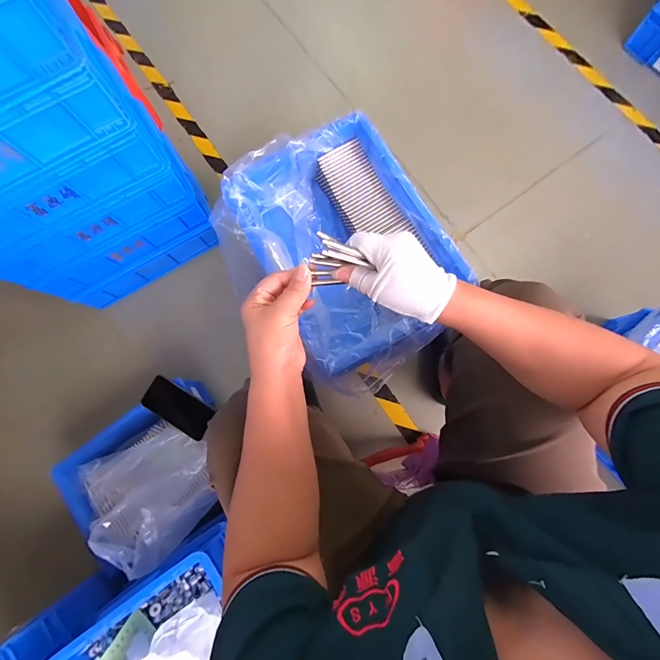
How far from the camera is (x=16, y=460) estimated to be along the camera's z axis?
105.8 centimetres

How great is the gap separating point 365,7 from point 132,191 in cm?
138.1

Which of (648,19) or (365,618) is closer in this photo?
(365,618)

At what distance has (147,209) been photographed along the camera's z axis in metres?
0.693

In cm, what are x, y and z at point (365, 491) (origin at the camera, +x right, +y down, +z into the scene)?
(4.6, 20.7, 42.5)

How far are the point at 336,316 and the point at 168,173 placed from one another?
0.425m

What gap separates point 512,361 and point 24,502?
4.507 feet

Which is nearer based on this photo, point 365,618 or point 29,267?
point 365,618

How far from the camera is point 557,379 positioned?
34.4cm

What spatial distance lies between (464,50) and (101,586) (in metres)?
1.845

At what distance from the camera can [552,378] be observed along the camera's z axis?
0.347 meters

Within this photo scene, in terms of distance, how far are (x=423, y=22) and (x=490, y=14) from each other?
27.8 cm

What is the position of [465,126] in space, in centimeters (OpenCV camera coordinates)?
(53.9, -81.0, 132.0)

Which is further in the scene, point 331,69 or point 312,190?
point 331,69

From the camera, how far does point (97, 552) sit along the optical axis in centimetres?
51.1

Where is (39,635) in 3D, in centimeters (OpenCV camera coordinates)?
(-47.0, 49.5, 53.7)

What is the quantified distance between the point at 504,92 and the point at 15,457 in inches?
79.71

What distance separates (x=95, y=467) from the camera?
718 millimetres

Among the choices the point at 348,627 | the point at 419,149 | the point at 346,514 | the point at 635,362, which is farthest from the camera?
the point at 419,149

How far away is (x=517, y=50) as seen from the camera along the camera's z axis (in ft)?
3.415

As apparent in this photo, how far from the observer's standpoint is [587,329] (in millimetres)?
330

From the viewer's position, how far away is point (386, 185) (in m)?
0.630

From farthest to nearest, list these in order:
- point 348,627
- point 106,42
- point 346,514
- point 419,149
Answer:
point 419,149 → point 106,42 → point 346,514 → point 348,627
